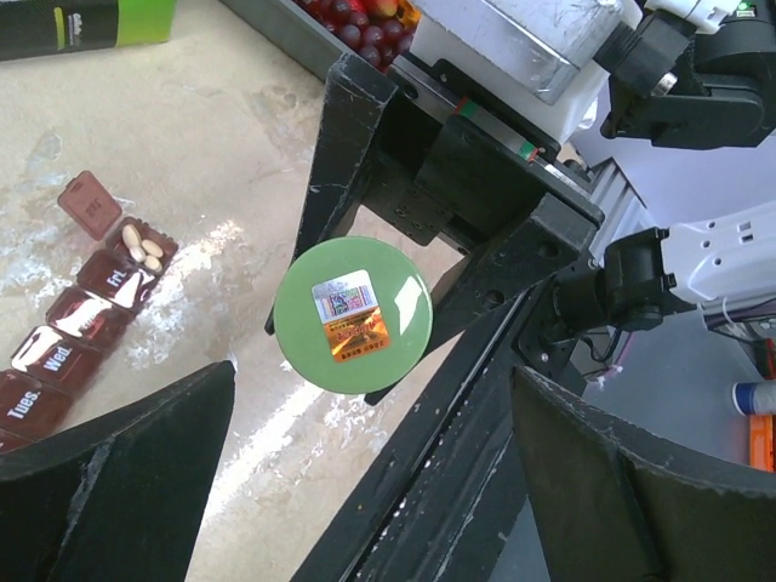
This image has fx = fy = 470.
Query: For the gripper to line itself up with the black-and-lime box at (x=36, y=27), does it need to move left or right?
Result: Left
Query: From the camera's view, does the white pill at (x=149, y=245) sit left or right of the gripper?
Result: Left
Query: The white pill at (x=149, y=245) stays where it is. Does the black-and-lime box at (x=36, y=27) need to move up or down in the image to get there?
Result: Down
